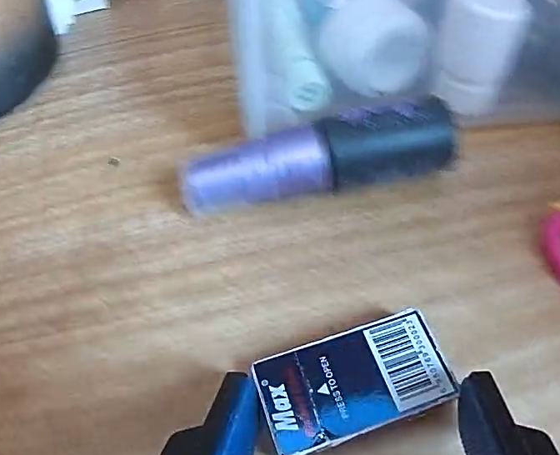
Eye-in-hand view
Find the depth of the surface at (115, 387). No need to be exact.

131 millimeters

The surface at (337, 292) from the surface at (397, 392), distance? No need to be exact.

40 millimeters

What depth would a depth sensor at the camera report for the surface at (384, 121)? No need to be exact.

154 millimeters

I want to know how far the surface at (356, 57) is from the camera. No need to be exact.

151 millimeters

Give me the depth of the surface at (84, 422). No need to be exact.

124 millimeters

